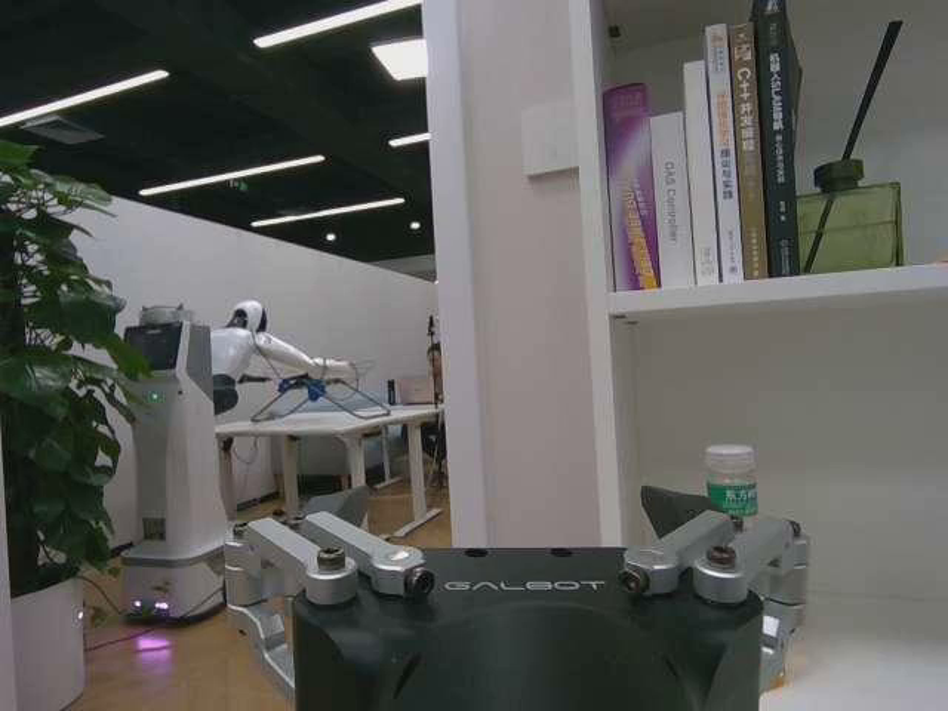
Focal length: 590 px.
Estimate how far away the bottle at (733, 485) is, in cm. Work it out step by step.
True size: about 3.9 cm
Endpoints: (707, 487), (755, 484)
Size in the image = sqrt((755 - 707)^2 + (487 - 484)^2) = 48 px
Distance = focal length * true size / size in the image = 590 * 3.9 / 48 = 47.9 cm
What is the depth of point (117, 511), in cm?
330.1
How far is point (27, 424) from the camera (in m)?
1.723
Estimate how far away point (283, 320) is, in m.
4.704
